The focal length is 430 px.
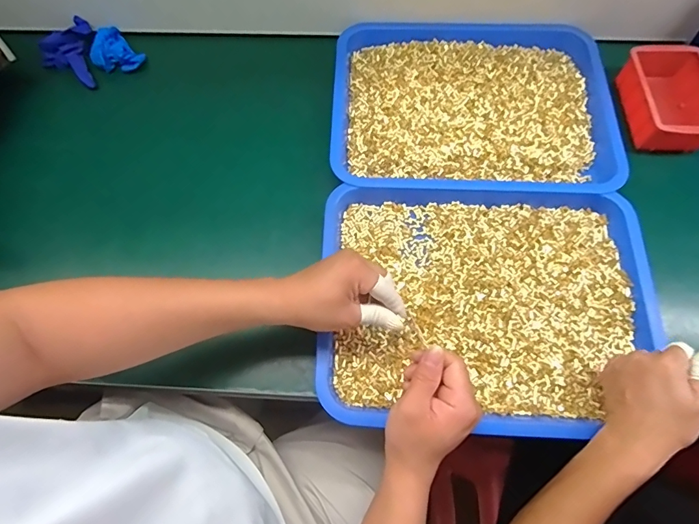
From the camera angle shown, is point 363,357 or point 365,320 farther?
point 363,357

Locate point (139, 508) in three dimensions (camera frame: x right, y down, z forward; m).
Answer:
(-0.155, 0.181, 0.309)

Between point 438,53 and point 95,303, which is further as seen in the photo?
point 438,53

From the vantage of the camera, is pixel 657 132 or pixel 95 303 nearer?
pixel 95 303

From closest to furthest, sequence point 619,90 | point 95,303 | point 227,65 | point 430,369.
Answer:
point 95,303 → point 430,369 → point 619,90 → point 227,65

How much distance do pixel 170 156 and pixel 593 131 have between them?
2.133 feet

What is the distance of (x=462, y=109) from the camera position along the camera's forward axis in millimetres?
627

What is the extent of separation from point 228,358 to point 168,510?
20.8cm

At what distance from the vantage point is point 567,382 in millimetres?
497

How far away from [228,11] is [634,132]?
69.3cm

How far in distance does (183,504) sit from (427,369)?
24.0 centimetres

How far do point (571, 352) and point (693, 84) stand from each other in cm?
44.6

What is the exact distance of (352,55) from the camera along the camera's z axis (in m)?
0.673

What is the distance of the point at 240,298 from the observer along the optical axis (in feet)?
1.331

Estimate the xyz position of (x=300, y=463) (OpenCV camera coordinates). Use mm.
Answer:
(-67, 273, 579)

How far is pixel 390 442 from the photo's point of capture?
1.328 feet

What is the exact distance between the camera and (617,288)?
0.533m

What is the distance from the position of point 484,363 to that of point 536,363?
58 mm

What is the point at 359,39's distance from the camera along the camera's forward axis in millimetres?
670

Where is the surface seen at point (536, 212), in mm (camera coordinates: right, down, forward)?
(241, -63, 572)

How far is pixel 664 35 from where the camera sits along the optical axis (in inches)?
25.74

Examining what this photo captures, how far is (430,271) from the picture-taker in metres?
0.548

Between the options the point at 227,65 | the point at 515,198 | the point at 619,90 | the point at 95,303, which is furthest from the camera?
the point at 227,65
